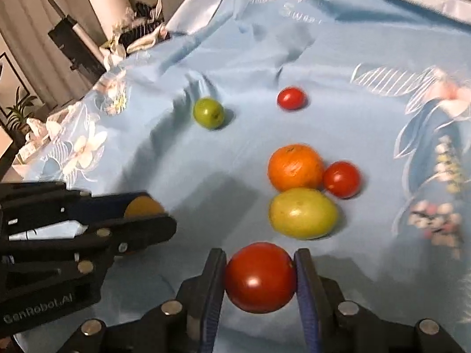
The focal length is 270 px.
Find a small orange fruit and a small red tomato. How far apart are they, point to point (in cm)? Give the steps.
Small orange fruit: pixel (294, 165), depth ≈ 18.8 cm
Small red tomato: pixel (259, 277), depth ≈ 10.3 cm
Difference across the image ≈ 5.6 cm
Depth difference = 18.8 - 10.3 = 8.5 cm
Distance = sqrt(difference across the image^2 + depth difference^2) = sqrt(5.6^2 + 8.5^2) = 10.2 cm
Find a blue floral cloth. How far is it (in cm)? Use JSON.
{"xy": [412, 91], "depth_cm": 23.1}
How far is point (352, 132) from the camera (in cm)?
24.2
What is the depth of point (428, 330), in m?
0.063
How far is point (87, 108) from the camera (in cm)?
37.8
